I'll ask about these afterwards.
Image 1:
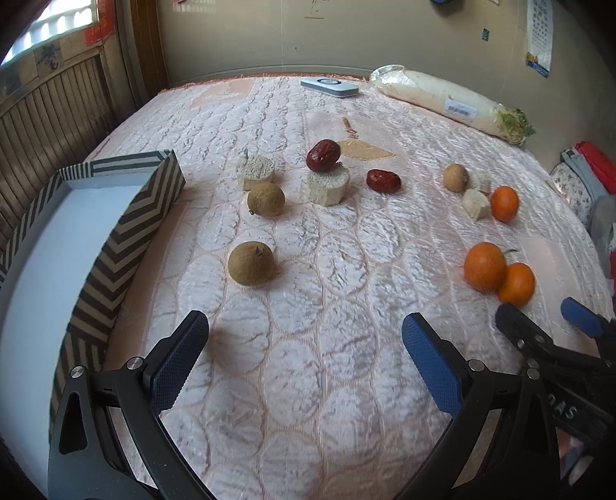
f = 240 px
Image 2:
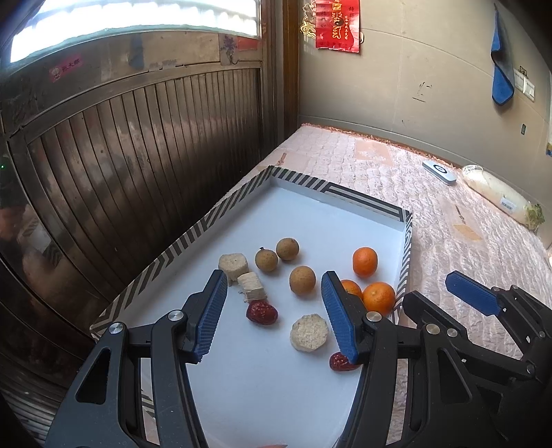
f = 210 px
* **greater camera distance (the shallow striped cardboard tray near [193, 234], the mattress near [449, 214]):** The mattress
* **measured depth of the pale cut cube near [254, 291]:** 0.181 meters
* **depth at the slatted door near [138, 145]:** 0.258 meters
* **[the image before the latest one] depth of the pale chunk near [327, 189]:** 0.155 meters
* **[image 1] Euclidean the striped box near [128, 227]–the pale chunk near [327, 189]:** 0.133 meters
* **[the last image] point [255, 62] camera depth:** 0.461 meters
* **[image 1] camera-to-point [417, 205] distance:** 0.173 meters
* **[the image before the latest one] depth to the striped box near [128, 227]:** 0.115 meters
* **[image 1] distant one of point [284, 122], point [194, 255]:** Point [284, 122]
